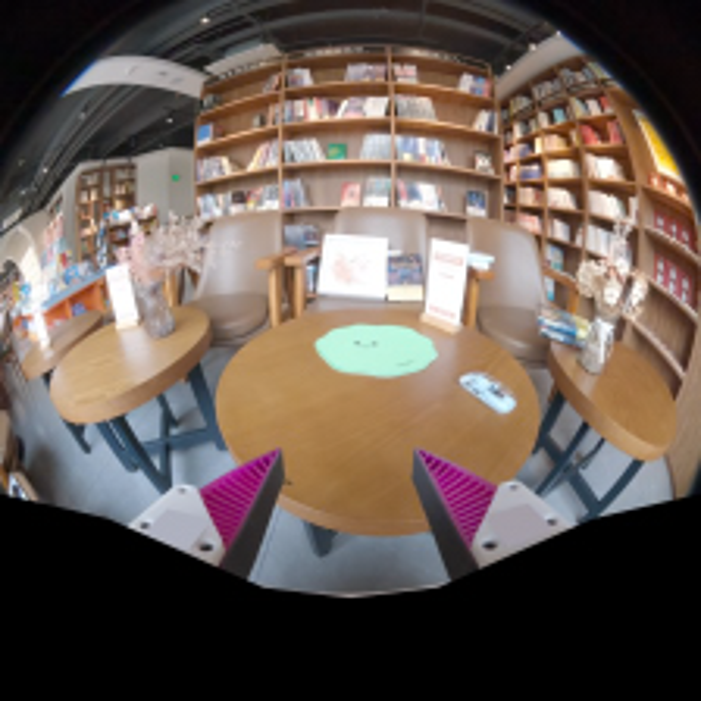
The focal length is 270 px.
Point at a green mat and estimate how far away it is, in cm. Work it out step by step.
Location: (377, 352)
Opposite edges: (317, 352), (436, 352)
Size in the image = 436 - 317 = 119 px
Physical size ≈ 24.7 cm
Distance = focal length · physical size / size in the image = 270 · 24.7 / 119 = 56.0 cm
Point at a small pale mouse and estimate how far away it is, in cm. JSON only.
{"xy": [489, 392], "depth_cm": 41.3}
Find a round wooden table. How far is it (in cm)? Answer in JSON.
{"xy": [298, 408], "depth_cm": 40.5}
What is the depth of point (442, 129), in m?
1.528
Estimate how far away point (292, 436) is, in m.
0.353
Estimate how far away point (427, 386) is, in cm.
45.7
